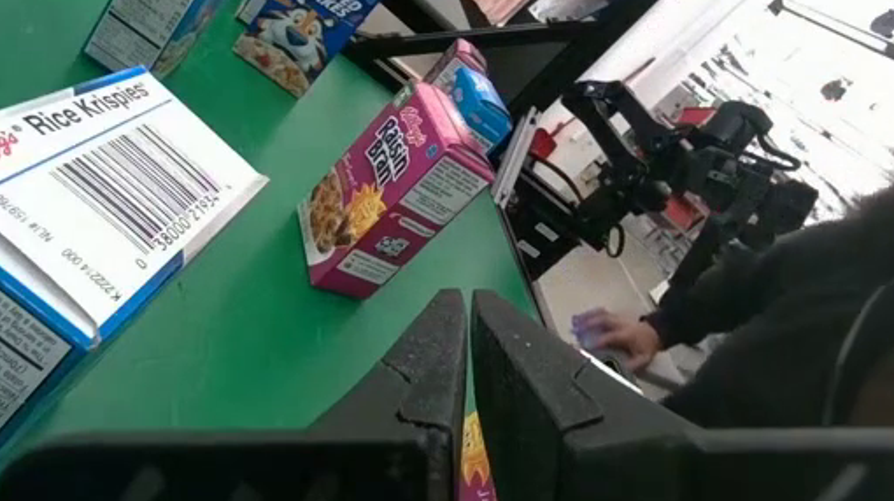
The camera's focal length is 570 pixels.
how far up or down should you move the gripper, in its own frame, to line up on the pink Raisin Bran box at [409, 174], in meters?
down: 0.029 m
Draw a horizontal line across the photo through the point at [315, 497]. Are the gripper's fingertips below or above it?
above
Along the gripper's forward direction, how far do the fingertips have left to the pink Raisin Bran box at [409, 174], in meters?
roughly 0.199 m
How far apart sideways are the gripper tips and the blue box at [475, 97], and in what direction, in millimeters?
right: 35 mm
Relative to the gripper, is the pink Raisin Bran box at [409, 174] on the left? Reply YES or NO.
YES
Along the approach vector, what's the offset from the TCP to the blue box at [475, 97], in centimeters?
roughly 35.6 cm
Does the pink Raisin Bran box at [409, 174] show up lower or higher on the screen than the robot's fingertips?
higher
